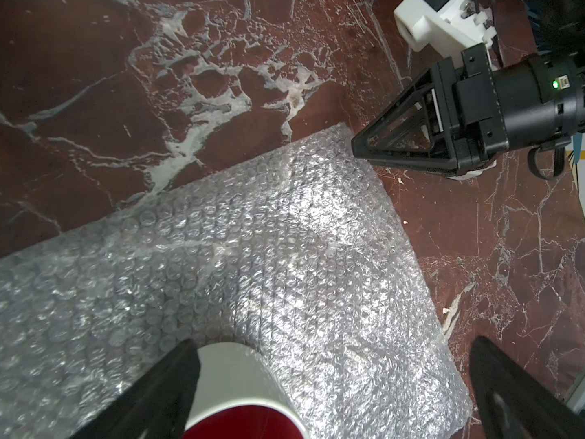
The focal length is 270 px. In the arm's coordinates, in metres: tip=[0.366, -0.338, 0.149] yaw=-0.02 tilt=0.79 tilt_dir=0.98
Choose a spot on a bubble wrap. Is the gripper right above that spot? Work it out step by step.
Bubble wrap: pixel (267, 258)
Going straight down, the gripper lands at: (251, 292)
Offset right in the picture ≈ 0.012 m
Offset up in the picture ≈ 0.023 m
Picture right, in the arm's axes = (cos(yaw), sin(yaw)) = (cos(-0.02), sin(-0.02)) = (1.000, -0.020)
Picture up, in the arm's axes = (-sin(yaw), cos(yaw)) = (0.020, 1.000)
Move = offset right · picture right + offset up · picture up = 0.012 · (1.000, -0.020) + 0.023 · (0.020, 1.000) = (0.012, 0.023) m
New position = tip + move = (0.366, -0.338) + (0.012, 0.023) = (0.378, -0.315) m
Distance to move = √(0.012² + 0.023²) = 0.026 m
Lined up (within 0.02 m)? 0.026 ≥ 0.02, so no
